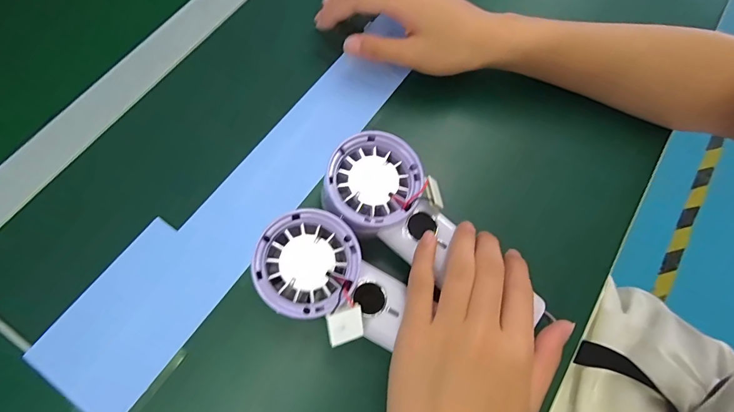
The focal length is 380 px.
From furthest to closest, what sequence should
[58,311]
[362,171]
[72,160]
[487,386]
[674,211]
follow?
[674,211] → [72,160] → [58,311] → [362,171] → [487,386]

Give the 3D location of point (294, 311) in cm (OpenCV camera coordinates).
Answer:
(-4.1, 6.1, 21.7)

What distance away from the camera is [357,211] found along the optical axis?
0.242 metres

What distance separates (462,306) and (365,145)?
4.67 inches

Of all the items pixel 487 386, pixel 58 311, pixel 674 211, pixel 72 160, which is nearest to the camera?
pixel 487 386

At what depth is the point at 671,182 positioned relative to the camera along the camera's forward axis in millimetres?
1216

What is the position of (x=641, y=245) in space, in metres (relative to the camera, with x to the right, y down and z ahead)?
(0.928, 0.132, 1.279)

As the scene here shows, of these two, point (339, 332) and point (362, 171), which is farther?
point (362, 171)

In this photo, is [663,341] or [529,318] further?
[663,341]

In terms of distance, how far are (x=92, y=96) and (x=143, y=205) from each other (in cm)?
10.1

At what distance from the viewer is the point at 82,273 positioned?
0.971 feet

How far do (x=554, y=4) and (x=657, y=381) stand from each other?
478 millimetres

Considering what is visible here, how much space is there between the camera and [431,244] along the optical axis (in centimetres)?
24.3

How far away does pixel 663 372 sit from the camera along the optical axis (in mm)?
325

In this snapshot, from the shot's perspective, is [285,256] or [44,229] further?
[44,229]

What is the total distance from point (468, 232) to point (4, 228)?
0.333 meters

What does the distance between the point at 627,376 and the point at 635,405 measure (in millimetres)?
25

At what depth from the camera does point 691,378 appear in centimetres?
32.6

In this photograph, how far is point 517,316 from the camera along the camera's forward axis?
225 mm

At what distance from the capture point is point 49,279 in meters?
0.279

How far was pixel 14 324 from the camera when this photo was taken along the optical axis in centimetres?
25.7

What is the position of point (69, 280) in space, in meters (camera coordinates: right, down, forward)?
(-0.227, 0.057, 0.288)

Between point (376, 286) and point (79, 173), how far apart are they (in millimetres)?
263
